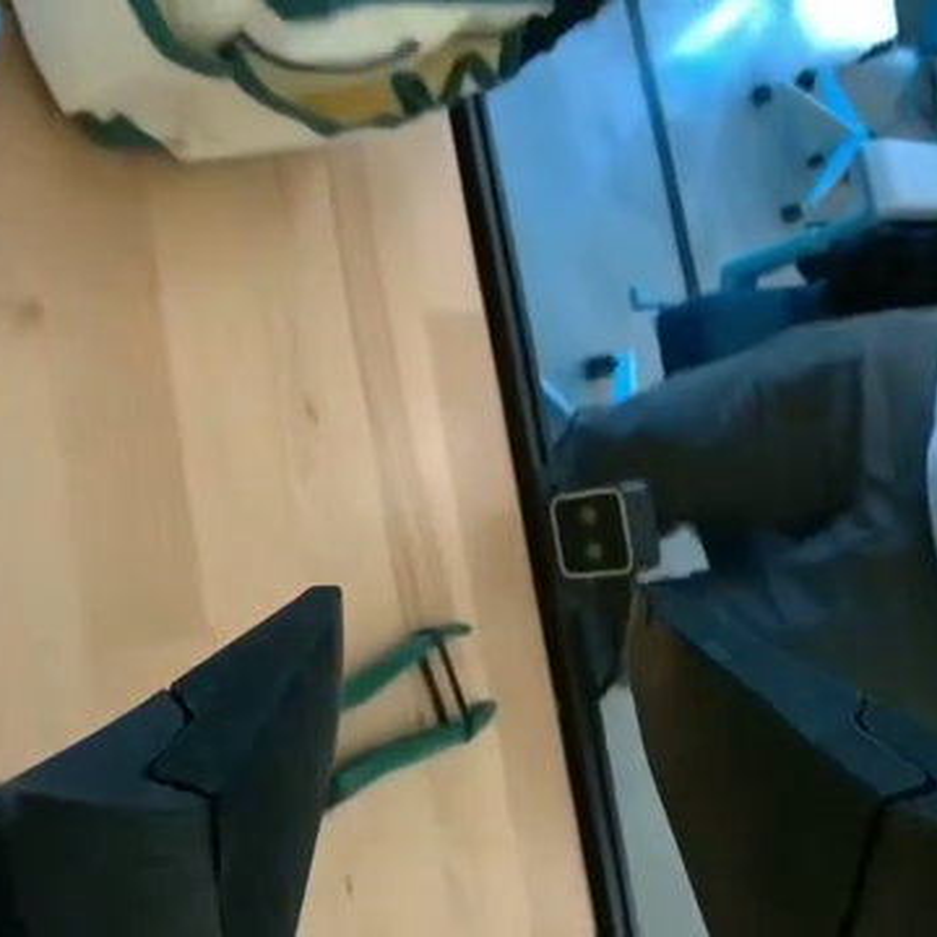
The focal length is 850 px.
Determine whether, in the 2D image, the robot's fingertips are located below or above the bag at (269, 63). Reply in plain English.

The robot's fingertips appear below the bag at (269, 63) in the 2D image.

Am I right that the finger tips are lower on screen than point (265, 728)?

No.

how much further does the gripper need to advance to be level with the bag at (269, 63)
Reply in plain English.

About 19.9 cm.

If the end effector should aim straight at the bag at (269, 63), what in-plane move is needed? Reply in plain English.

Just 5.4 cm left and 8.8 cm up.

